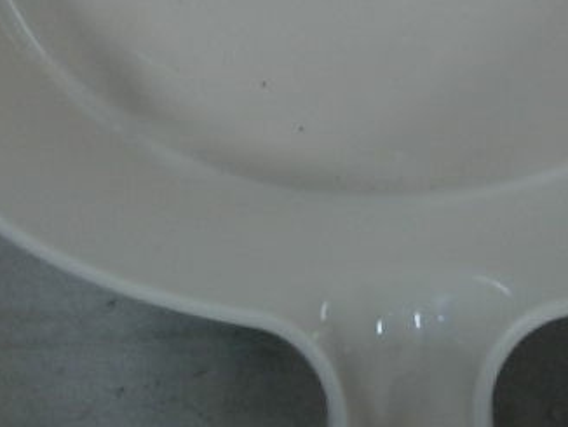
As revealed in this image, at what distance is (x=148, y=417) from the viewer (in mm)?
226

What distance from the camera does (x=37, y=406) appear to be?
230mm

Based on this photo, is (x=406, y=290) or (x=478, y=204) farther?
(x=478, y=204)

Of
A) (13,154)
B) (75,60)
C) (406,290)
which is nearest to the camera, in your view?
(406,290)

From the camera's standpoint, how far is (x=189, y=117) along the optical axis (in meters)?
0.21

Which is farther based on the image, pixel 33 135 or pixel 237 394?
pixel 237 394

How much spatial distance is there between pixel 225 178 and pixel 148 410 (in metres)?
0.07

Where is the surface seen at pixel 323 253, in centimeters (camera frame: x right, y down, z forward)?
(0.8, 0.8, 16.6)

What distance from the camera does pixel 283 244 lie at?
16.8 cm

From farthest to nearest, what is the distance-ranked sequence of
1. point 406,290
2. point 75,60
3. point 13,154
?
1. point 75,60
2. point 13,154
3. point 406,290

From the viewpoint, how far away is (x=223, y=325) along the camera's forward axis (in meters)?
0.22

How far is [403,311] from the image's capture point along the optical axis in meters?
0.15

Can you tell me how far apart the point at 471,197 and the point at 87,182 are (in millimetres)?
93

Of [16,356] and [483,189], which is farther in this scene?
[16,356]

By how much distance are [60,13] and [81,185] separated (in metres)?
0.05

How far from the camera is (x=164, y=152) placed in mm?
211

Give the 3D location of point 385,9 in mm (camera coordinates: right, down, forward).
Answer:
(25, -50, 199)

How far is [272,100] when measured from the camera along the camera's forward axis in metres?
0.21

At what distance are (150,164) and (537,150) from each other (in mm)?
97

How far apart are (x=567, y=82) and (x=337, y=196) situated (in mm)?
64

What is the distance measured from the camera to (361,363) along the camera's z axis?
15.0 centimetres

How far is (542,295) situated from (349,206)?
6.9 centimetres

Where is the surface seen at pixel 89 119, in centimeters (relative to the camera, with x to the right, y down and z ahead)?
(-4.8, -2.3, 21.0)
